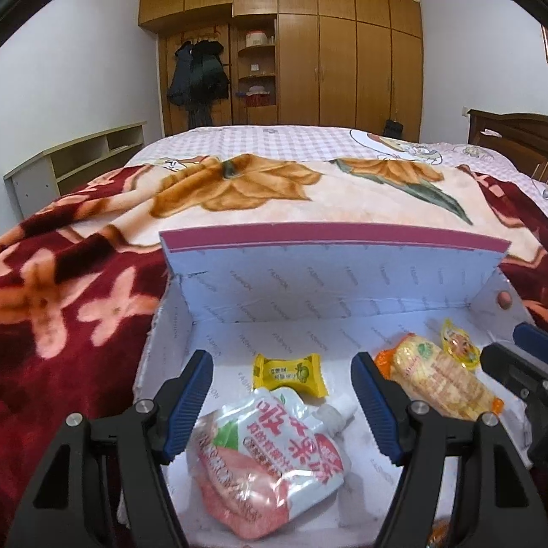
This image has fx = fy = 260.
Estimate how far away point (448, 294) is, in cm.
20.2
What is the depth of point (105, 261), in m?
0.273
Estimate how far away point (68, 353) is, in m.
0.164
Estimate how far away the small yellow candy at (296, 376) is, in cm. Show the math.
Physical size: about 4.6 cm
Opposite edges: (252, 376), (322, 376)
Size in pixels = 322 - 252 = 70 px
Depth = focal length * physical size / size in pixels = 260 * 4.6 / 70 = 17.1 cm
